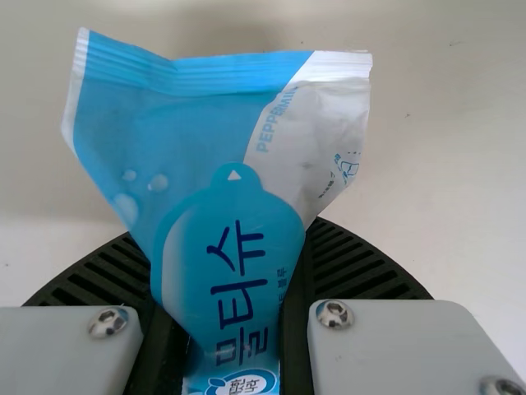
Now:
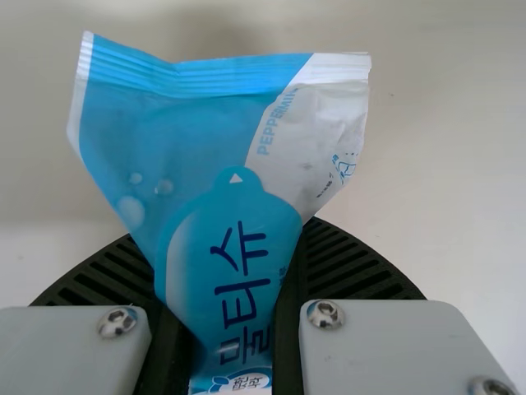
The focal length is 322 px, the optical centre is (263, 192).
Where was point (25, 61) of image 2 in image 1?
[24, 58]
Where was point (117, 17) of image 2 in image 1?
[120, 13]
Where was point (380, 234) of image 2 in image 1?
hidden
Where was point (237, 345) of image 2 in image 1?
moved
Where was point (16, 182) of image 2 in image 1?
[14, 181]
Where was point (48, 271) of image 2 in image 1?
[45, 271]
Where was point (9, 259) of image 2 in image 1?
[6, 257]
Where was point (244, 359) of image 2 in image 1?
moved
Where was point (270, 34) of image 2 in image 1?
[283, 32]
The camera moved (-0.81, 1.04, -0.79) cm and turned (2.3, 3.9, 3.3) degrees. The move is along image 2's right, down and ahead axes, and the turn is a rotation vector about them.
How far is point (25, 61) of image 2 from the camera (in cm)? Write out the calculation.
Match in image 1: (24, 58)
Lens distortion: small
Corrected for the turn = (24, 58) rotated by (-2.3, -3.9, -3.3) degrees = (-15, 81)
Parallax in x = -15 − 25 = -40 px
Pixels from centre = -15 − 263 = -278 px
Depth = (focal length × move right − pixels from centre × move ahead) ÷ parallax = (322 × (-0.81) − (-278) × (-0.79)) ÷ (-40) = (-260.82 − 219.62) ÷ (-40) = -480.44 ÷ (-40) = 12.0 cm
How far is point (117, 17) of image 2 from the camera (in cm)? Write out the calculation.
Match in image 1: (120, 13)
Lens distortion: small
Corrected for the turn = (120, 13) rotated by (-2.3, -3.9, -3.3) degrees = (86, 33)
Parallax in x = 86 − 117 = -31 px
Pixels from centre = 86 − 263 = -177 px
Depth = (focal length × move right − pixels from centre × move ahead) ÷ parallax = (322 × (-0.81) − (-177) × (-0.79)) ÷ (-31) = (-260.82 − 139.83) ÷ (-31) = -400.65 ÷ (-31) = 12.9 cm
